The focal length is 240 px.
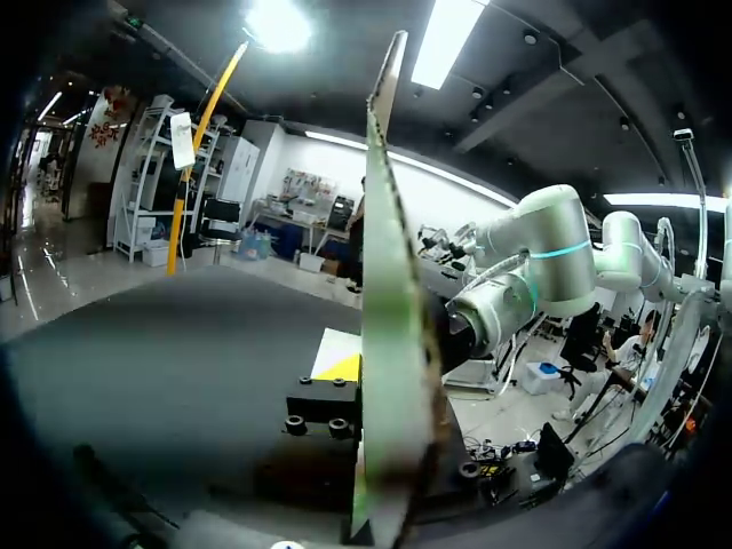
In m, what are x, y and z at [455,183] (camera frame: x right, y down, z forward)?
(1.864, -1.811, 4.682)

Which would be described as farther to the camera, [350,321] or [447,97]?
[447,97]

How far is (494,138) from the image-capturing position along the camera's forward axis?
3.41 metres

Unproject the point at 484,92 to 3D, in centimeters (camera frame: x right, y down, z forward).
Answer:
(156.0, -237.1, 231.7)

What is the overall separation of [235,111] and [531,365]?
638.0 cm

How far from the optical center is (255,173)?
401.6cm

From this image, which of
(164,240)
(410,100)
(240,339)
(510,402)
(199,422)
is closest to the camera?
(199,422)

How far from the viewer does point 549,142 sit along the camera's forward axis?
104.70 inches

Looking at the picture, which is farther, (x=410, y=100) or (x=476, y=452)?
(x=410, y=100)

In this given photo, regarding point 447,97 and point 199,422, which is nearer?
point 199,422

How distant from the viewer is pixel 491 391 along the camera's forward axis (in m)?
1.73

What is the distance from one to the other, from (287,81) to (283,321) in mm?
4275

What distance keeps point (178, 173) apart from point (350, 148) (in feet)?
11.01

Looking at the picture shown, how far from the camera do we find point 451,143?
4082 mm

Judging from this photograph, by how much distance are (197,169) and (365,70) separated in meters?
2.83

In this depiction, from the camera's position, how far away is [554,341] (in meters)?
4.06

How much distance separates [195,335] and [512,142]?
4.69 meters

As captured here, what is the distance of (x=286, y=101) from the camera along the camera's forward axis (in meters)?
3.72

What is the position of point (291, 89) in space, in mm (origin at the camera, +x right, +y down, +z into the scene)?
(-1367, -3184, 3274)

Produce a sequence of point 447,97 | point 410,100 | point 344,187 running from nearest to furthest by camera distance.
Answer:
1. point 447,97
2. point 410,100
3. point 344,187

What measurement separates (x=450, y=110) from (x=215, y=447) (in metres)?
4.28

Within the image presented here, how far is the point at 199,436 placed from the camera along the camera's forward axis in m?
0.16

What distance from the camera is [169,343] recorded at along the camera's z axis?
266 mm
